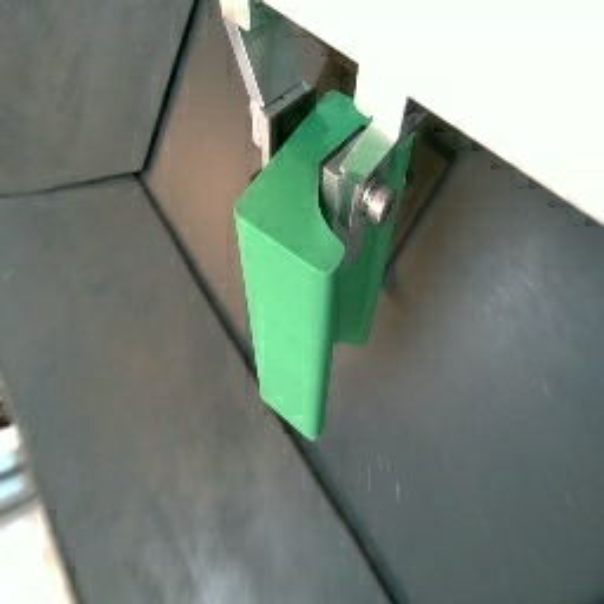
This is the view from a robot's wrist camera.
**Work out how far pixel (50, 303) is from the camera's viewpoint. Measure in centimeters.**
40.3cm

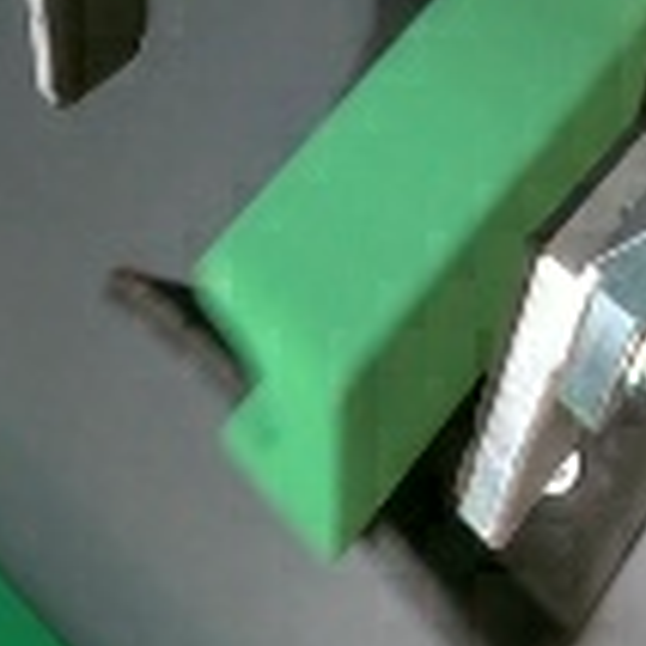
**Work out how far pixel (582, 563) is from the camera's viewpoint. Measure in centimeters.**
25.0cm

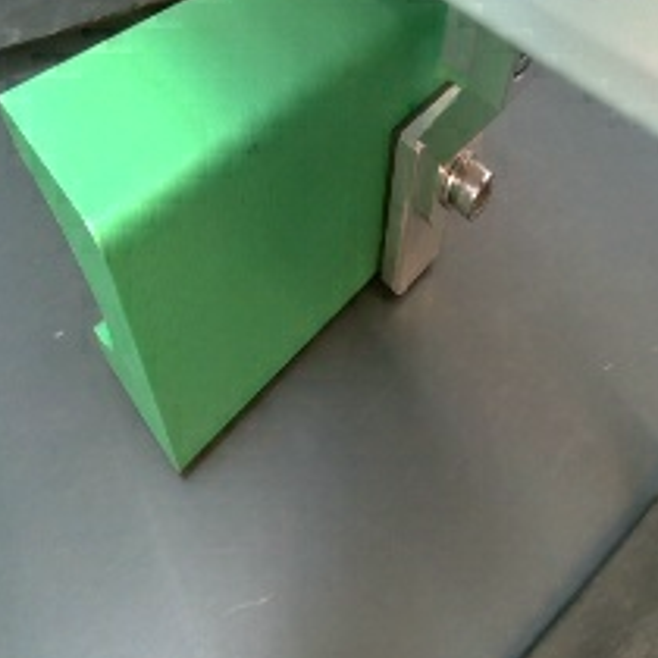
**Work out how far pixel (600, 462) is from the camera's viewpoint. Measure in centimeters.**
12.2cm

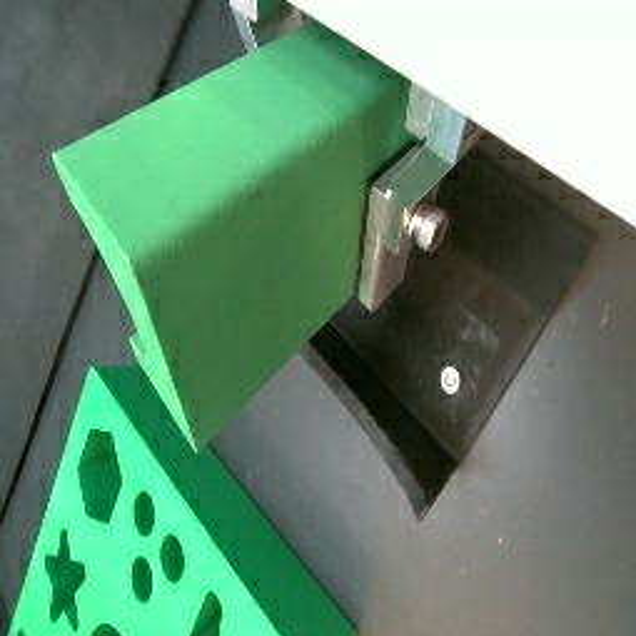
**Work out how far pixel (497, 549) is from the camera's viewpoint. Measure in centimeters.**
19.9cm

